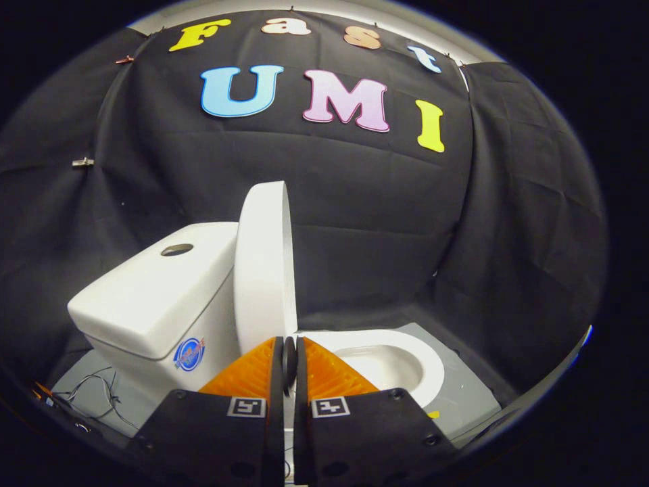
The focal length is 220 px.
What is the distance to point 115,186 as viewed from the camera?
564mm

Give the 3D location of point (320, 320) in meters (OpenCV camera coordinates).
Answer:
(-0.012, 0.405, 0.959)

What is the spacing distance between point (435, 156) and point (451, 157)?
0.106 meters

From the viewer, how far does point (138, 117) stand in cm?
48.7

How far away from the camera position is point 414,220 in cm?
87.7

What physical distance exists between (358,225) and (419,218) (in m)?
0.285

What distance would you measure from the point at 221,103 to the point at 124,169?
19.00 inches

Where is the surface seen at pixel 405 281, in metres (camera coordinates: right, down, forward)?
(0.389, 0.198, 0.993)

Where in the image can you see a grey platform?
(464, 399)

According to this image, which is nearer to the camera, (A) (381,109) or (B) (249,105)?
(B) (249,105)

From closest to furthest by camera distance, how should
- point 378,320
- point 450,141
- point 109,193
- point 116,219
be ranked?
1. point 109,193
2. point 116,219
3. point 450,141
4. point 378,320

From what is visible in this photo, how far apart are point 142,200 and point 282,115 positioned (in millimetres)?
648

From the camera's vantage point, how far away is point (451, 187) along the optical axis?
0.858 metres

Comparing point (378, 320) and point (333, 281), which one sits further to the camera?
point (378, 320)

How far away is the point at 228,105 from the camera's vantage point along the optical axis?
580mm

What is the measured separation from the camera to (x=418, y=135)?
2.463ft

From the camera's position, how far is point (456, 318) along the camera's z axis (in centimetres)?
91.7

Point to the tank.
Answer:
(157, 297)

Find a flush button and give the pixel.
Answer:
[177, 249]

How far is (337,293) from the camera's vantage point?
36.69 inches
